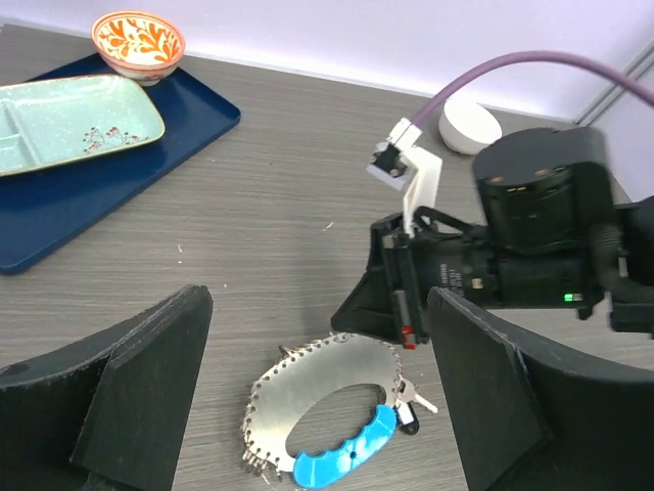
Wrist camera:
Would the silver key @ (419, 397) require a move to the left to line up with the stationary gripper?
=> Yes.
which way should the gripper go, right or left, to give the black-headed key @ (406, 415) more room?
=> left
